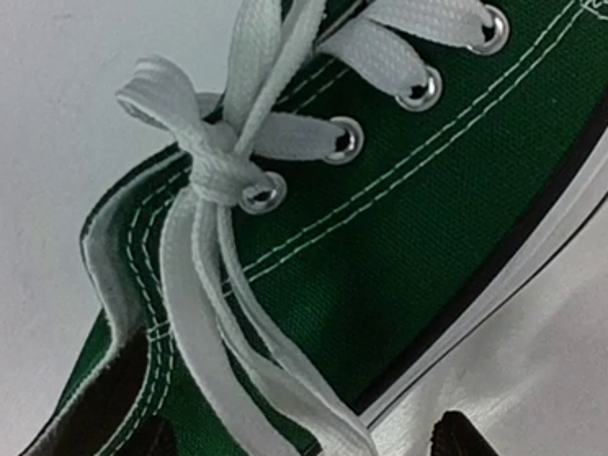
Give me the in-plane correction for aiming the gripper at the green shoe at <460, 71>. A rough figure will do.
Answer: Shift 3 centimeters right and 6 centimeters up.
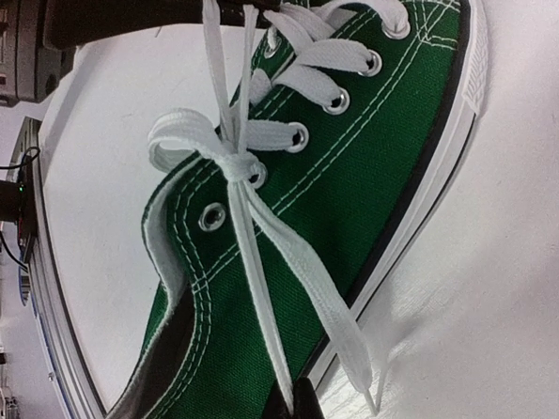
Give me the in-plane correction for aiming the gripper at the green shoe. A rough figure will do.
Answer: Shift 1 centimeter left and 4 centimeters up.
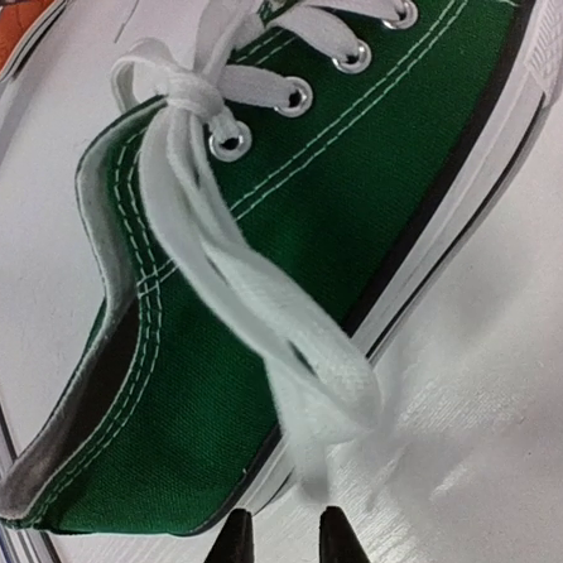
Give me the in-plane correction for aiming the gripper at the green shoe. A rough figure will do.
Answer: Shift 2 centimeters right and 8 centimeters up.
